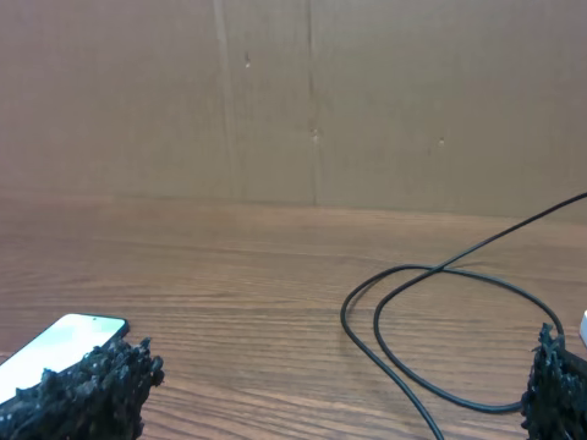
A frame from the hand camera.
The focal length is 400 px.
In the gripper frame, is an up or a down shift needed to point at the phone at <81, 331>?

Down.

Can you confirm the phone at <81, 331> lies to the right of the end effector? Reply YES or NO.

NO.

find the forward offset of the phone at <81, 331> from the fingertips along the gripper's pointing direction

22.2 cm.

